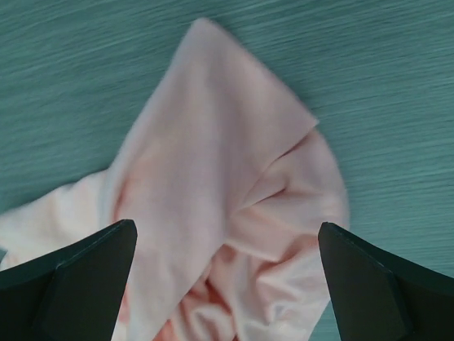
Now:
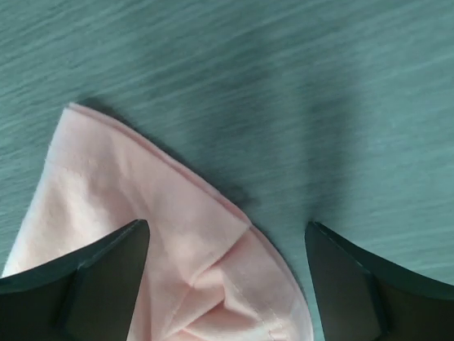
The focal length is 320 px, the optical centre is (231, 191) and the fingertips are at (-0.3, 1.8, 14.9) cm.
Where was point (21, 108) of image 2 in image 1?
[153, 23]
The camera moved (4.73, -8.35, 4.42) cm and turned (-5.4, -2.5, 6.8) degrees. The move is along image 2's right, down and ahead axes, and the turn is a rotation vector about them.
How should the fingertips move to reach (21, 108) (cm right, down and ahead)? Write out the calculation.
In image 1: (153, 23)
Lens distortion: small
Without the rotation = (153, 23) rotated by (5.4, 2.5, -6.8) degrees = (142, -5)
Shift in x = 142 - 21 = 121 px
Pixels from centre = 142 - 231 = -89 px
Depth = (focal length * move right - pixels from centre * move ahead) / shift = (320 * 4.73 - (-89) * 4.42) / 121 = (1513.6 - (-393.38)) / 121 = 1906.98 / 121 = 15.8 cm
Right of the camera = (x - centre x) * depth / focal length = (21 - 231) * 15.8 / 320 = -10.4 cm
Down from the camera = (y - centre y) * depth / focal length = (108 - 191) * 15.8 / 320 = -4.1 cm
Offset = (right, down, depth) - fingertips = (-10.4, -4.1, 15.8) - (-0.3, 1.8, 14.9) = (-10.1, -5.9, 0.9) cm
Between the fingers? no
